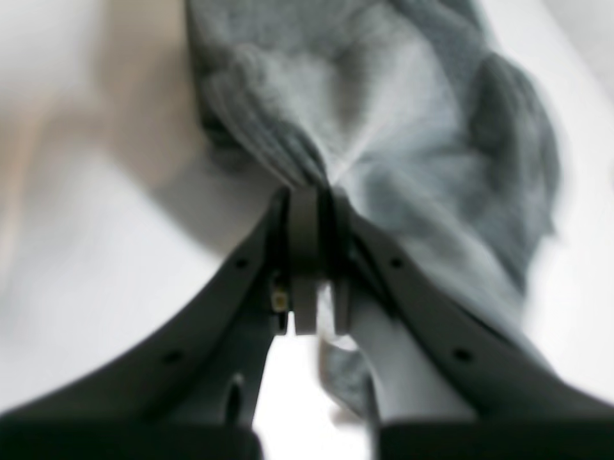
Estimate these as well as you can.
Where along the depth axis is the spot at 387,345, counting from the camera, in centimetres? It's about 7.4 centimetres away.
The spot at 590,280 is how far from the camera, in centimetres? That's 37.4 centimetres.
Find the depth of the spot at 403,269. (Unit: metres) Around 0.080 metres.
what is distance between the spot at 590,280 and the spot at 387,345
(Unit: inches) About 16.6 inches, straight-line.
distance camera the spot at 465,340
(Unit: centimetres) 6.0 centimetres or so.
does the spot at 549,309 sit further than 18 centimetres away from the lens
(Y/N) Y
